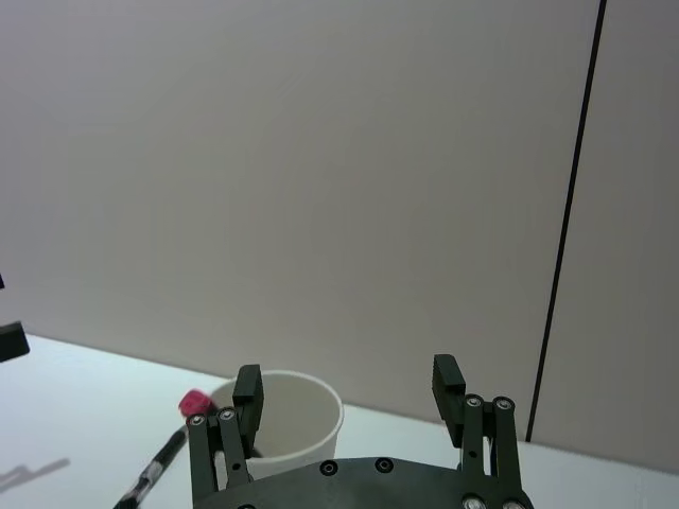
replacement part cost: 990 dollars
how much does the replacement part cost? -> it costs 990 dollars.
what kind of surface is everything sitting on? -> it's a plain, smooth white surface.
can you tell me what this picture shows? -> a two-fingered gripper is in front of a white cup-like container, with a dark stick-like item and something pinkish-red near it and a plain pale wall behind.
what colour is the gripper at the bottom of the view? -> the gripper is black.
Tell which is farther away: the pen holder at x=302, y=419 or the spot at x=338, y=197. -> spot at x=338, y=197
